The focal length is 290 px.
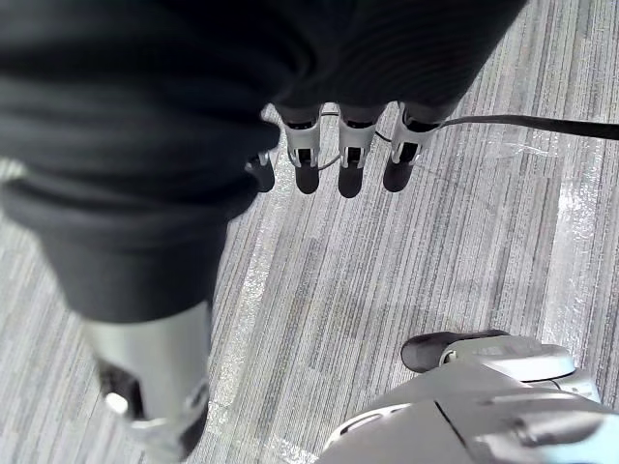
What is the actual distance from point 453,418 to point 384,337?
450 mm

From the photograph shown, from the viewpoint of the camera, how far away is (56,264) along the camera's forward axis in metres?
0.058

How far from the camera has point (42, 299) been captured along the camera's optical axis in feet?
2.640

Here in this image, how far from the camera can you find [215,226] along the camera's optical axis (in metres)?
0.061

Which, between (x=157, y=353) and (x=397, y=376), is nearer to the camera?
(x=157, y=353)

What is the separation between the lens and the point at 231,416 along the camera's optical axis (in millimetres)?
635

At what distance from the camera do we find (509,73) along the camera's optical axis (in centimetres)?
62.2

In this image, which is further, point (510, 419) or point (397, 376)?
point (397, 376)

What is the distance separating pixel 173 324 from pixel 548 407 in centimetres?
18.3

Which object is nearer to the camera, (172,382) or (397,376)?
(172,382)

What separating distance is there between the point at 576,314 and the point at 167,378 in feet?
2.332

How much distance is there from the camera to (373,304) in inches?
23.51

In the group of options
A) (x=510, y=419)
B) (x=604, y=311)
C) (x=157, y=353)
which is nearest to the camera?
(x=157, y=353)

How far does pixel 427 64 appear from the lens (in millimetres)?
73

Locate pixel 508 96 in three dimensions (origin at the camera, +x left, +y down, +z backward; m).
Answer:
(-0.433, -0.309, -0.614)

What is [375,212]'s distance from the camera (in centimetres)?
62.6

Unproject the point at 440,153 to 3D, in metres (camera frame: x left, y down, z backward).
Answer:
(-0.291, -0.189, -0.618)

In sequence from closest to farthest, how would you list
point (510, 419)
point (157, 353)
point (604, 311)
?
point (157, 353) → point (510, 419) → point (604, 311)

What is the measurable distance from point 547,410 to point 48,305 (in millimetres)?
1046

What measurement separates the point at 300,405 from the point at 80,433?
1.811 feet

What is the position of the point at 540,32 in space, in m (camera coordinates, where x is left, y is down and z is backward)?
(-0.515, -0.458, -0.623)

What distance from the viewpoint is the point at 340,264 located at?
24.68 inches

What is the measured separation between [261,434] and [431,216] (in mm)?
577
